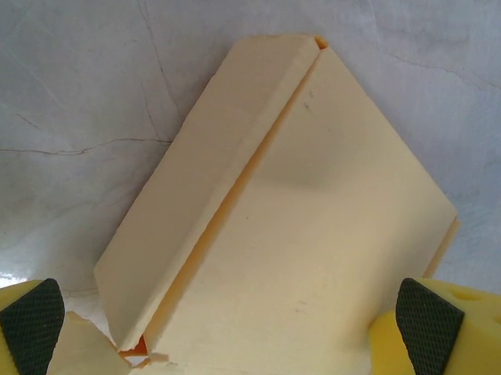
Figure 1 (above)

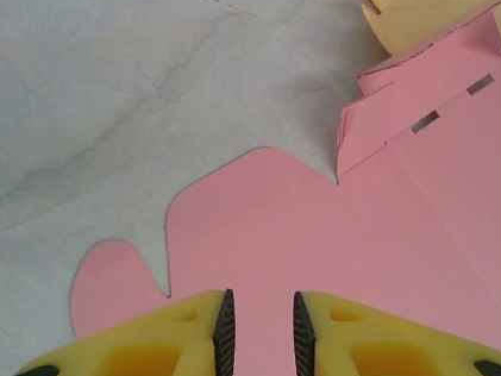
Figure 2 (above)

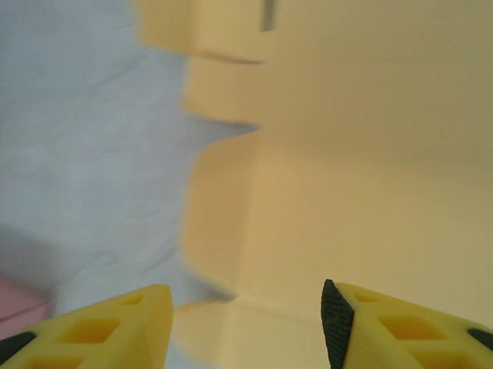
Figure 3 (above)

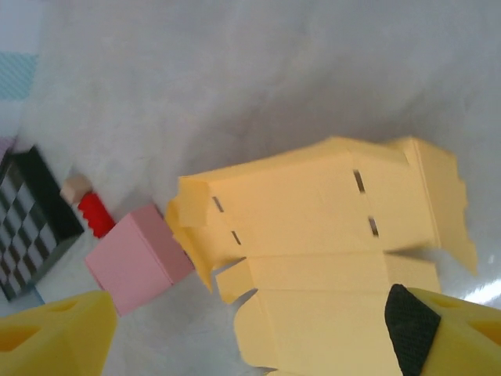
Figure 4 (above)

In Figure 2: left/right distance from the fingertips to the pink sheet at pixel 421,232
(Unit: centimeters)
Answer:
8.6 cm right.
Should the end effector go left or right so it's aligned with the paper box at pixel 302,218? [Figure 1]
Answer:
I'd say right.
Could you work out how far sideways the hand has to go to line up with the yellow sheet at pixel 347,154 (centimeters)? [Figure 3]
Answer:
It's 5.5 cm right.
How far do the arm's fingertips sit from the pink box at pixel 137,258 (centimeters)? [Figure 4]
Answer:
Roughly 32.7 cm.
